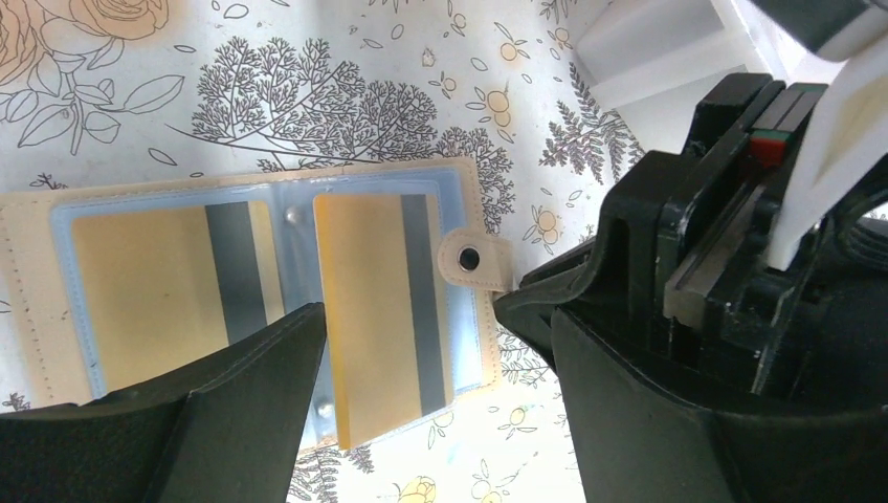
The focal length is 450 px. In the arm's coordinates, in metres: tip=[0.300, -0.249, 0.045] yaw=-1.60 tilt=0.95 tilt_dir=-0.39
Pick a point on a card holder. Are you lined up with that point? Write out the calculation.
Card holder: pixel (26, 293)
Spot straight below the gripper: (415, 306)
Offset right in the image ≈ -0.118 m
Offset up in the image ≈ 0.008 m
Image right, in the arm's axes = (cos(yaw), sin(yaw)) = (cos(-1.60), sin(-1.60)) = (-0.029, -1.000)
Image up, in the arm's axes = (-sin(yaw), cos(yaw)) = (1.000, -0.029)
Move = offset right × image right + offset up × image up = -0.118 × (-0.029, -1.000) + 0.008 × (1.000, -0.029) = (0.011, 0.118) m
Target = tip + move = (0.300, -0.249) + (0.011, 0.118) = (0.311, -0.131) m
Length of the move = √(0.011² + 0.118²) = 0.119 m
Lined up (within 0.02 m)? 0.119 ≥ 0.02, so no
